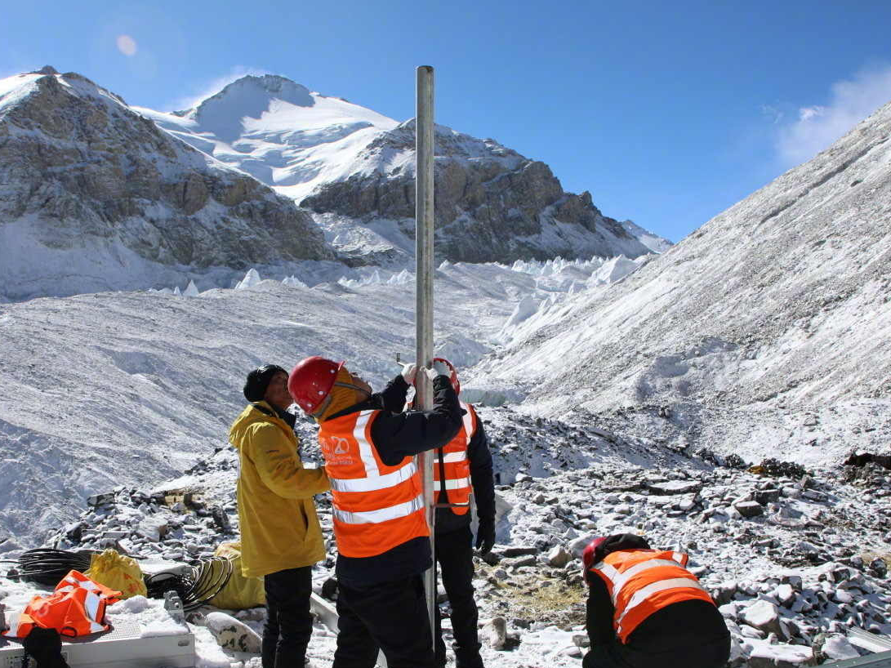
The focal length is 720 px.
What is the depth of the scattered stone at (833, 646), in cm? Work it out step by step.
Opposite edges: (811, 647), (856, 648)
Actual size ≈ 22.7 cm
Size in pixels = sqrt((856 - 811)^2 + (648 - 647)^2) = 45 px
Depth = focal length * actual size / size in pixels = 720 * 22.7 / 45 = 363.2 cm
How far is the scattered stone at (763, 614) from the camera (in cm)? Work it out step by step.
Opposite edges: (739, 615), (781, 629)
Actual size ≈ 25.8 cm
Size in pixels = sqrt((781 - 739)^2 + (629 - 615)^2) = 44 px
Depth = focal length * actual size / size in pixels = 720 * 25.8 / 44 = 422.2 cm
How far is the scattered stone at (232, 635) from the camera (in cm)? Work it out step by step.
Opposite edges: (204, 620), (261, 647)
Actual size ≈ 37.5 cm
Size in pixels = sqrt((261 - 204)^2 + (647 - 620)^2) = 63 px
Depth = focal length * actual size / size in pixels = 720 * 37.5 / 63 = 428.6 cm
